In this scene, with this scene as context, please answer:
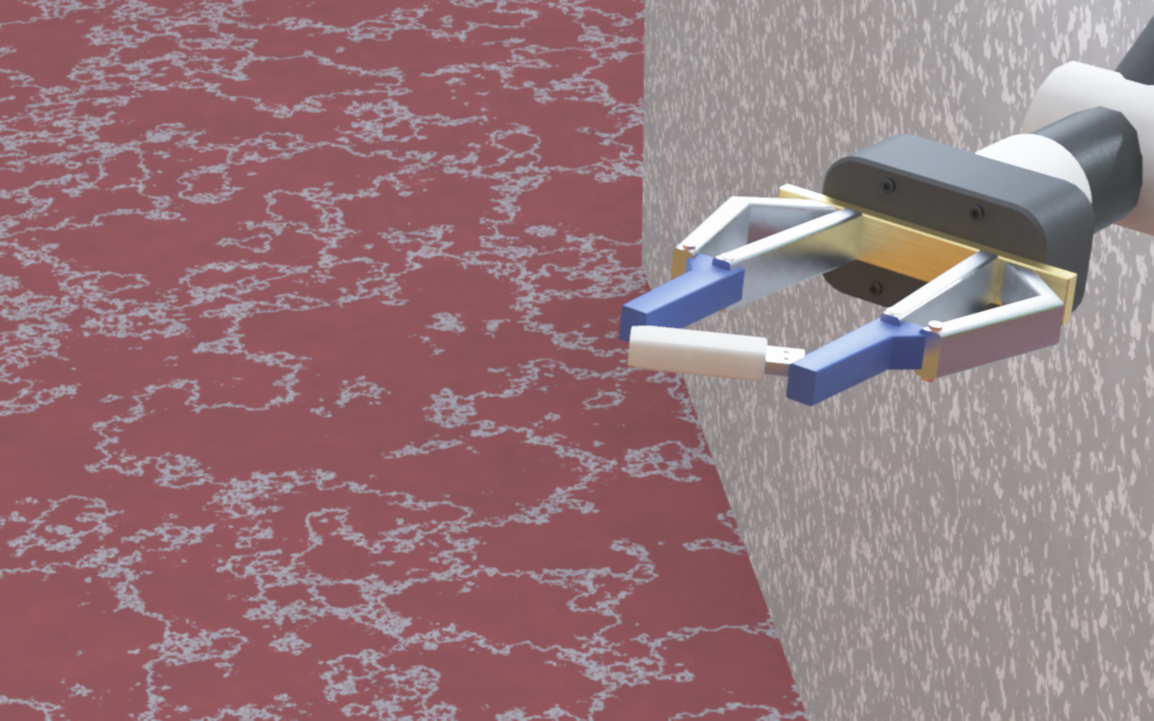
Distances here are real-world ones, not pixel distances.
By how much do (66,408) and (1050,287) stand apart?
2.017 meters

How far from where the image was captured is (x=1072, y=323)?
1.681 meters

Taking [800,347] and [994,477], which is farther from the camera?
[800,347]

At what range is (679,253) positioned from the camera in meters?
1.059

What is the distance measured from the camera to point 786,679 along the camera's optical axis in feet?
8.351

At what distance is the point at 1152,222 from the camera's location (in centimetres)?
118.5

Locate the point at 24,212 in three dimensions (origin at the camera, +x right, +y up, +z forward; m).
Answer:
(-0.575, 0.154, 3.413)

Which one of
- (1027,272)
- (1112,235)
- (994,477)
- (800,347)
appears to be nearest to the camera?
(1027,272)

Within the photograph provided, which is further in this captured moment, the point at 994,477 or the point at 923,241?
the point at 994,477

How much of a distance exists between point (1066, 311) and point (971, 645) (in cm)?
89.8

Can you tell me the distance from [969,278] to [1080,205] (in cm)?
6.0

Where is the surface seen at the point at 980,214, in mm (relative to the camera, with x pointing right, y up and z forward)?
(133, 48, 1079)

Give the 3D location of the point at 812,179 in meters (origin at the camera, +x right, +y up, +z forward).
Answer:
(0.170, 0.130, 2.363)

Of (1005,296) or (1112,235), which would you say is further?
(1112,235)

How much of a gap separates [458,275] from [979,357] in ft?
7.398

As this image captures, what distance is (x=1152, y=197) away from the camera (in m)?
1.177

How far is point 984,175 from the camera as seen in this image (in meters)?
1.097

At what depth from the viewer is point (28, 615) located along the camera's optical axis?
2.636m

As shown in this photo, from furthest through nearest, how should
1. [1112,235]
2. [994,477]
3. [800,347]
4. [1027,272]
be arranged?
[800,347]
[994,477]
[1112,235]
[1027,272]

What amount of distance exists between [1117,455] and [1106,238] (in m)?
0.107

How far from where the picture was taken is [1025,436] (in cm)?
178.9

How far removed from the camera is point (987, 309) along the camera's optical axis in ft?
3.574

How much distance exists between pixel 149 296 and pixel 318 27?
2.671 feet
